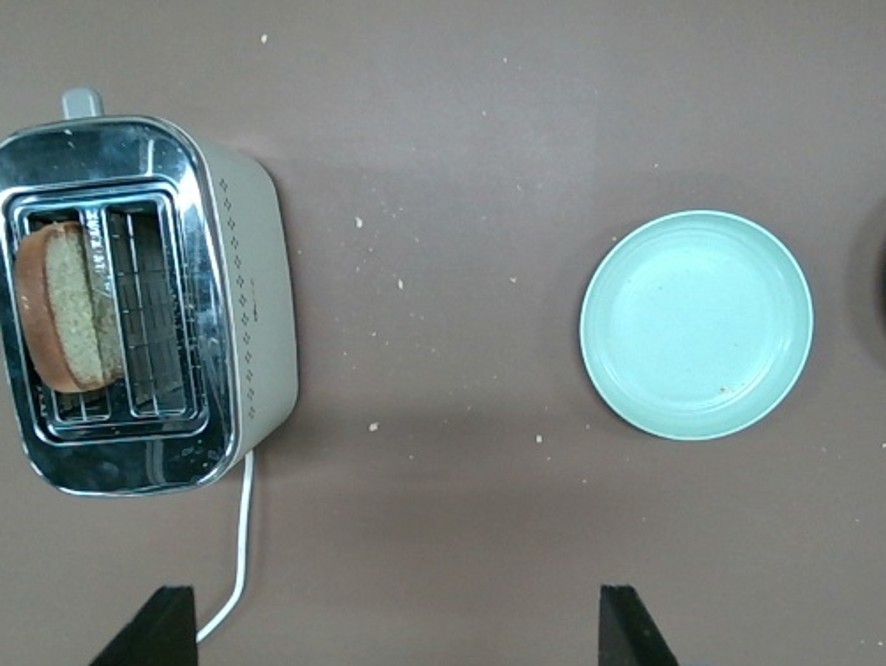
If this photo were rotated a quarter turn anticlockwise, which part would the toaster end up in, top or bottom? bottom
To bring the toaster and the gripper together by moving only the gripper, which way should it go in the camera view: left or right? left
